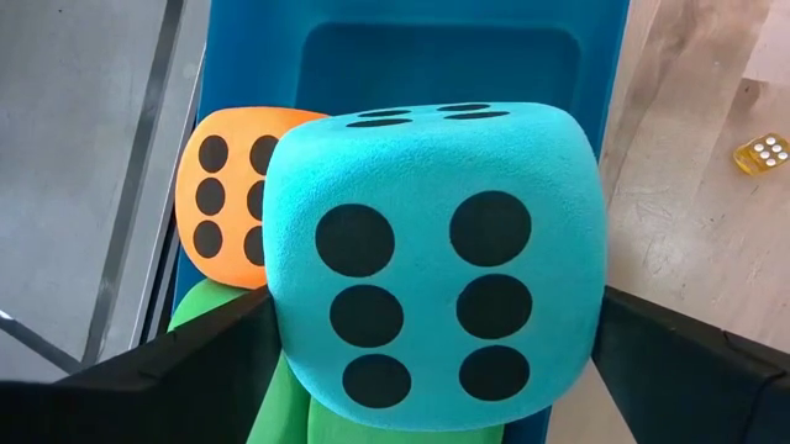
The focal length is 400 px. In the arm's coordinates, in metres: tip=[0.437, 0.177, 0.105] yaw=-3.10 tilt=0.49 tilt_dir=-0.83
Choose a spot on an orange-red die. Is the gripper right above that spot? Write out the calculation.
Orange-red die: at (228, 191)
Spot straight below the gripper: (435, 295)
Offset right in the image ≈ -0.100 m
Offset up in the image ≈ 0.035 m
Image right, in the arm's axes = (cos(yaw), sin(yaw)) = (cos(-3.10), sin(-3.10)) = (-0.999, -0.042)
Image up, in the arm's axes = (-sin(yaw), cos(yaw)) = (0.042, -0.999)
Move = offset right × image right + offset up × image up = -0.100 × (-0.999, -0.042) + 0.035 × (0.042, -0.999) = (0.101, -0.031) m
Goal = tip + move = (0.437, 0.177) + (0.101, -0.031) = (0.538, 0.146) m
Distance to move = √(0.101² + (-0.031)²) = 0.106 m
Lined up (within 0.02 m)? 0.106 ≥ 0.02, so no
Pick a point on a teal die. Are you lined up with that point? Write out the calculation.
Teal die: at (435, 267)
Spot straight below the gripper: (435, 295)
Offset right in the image ≈ 0.005 m
Offset up in the image ≈ 0.010 m
Image right, in the arm's axes = (cos(yaw), sin(yaw)) = (cos(-3.10), sin(-3.10)) = (-0.999, -0.042)
Image up, in the arm's axes = (-sin(yaw), cos(yaw)) = (0.042, -0.999)
Move = offset right × image right + offset up × image up = 0.005 × (-0.999, -0.042) + 0.010 × (0.042, -0.999) = (-0.005, -0.010) m
Goal = tip + move = (0.437, 0.177) + (-0.005, -0.010) = (0.432, 0.167) m
Distance to move = √((-0.005)² + (-0.010)²) = 0.011 m
Lined up (within 0.02 m)? 0.011 < 0.02, so yes
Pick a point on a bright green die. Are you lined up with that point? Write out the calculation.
Bright green die: at (204, 296)
Spot straight below the gripper: (435, 295)
Offset right in the image ≈ -0.117 m
Offset up in the image ≈ -0.011 m
Image right, in the arm's axes = (cos(yaw), sin(yaw)) = (cos(-3.10), sin(-3.10)) = (-0.999, -0.042)
Image up, in the arm's axes = (-sin(yaw), cos(yaw)) = (0.042, -0.999)
Move = offset right × image right + offset up × image up = -0.117 × (-0.999, -0.042) + (-0.011) × (0.042, -0.999) = (0.116, 0.016) m
Goal = tip + move = (0.437, 0.177) + (0.116, 0.016) = (0.553, 0.193) m
Distance to move = √(0.116² + 0.016²) = 0.117 m
Lined up (within 0.02 m)? 0.117 ≥ 0.02, so no
